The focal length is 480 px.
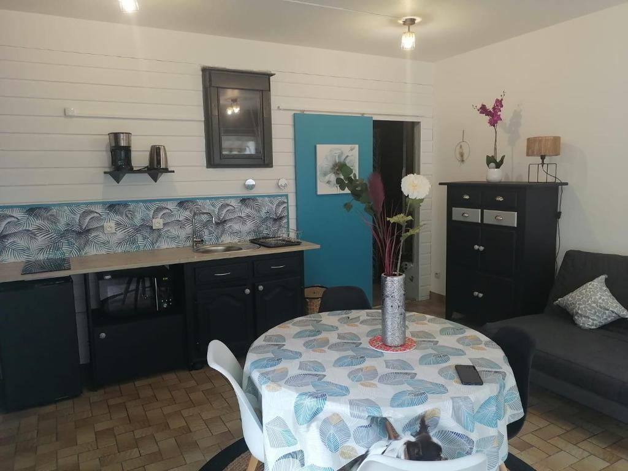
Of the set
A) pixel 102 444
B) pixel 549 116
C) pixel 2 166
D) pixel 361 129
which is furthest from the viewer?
pixel 361 129

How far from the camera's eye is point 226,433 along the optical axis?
2822mm

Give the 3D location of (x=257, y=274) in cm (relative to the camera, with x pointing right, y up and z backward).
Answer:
(-45, -31, -382)

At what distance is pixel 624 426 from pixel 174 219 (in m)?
3.47

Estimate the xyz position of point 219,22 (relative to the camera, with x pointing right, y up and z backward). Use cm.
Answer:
(-73, 166, -373)

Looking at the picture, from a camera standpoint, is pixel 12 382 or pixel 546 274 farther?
pixel 546 274

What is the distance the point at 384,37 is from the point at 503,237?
2014 mm

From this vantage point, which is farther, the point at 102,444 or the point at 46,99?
the point at 46,99

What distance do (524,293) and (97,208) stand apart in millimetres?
3466

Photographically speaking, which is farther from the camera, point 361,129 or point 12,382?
point 361,129

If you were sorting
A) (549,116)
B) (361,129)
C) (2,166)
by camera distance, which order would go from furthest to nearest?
(361,129)
(549,116)
(2,166)

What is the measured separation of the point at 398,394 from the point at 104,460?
1788mm

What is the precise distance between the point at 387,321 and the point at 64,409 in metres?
2.33

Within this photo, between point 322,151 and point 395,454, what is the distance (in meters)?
3.48

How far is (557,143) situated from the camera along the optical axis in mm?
3828

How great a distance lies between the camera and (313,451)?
5.39 ft

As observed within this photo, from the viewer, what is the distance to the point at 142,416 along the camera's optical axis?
9.95 feet

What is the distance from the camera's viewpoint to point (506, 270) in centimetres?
396

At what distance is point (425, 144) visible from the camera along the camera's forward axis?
532cm

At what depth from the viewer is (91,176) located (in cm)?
371

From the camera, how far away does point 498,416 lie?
1724 mm

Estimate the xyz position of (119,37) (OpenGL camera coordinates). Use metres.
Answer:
(-1.51, 1.54, -3.72)

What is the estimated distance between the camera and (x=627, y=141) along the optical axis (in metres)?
3.55
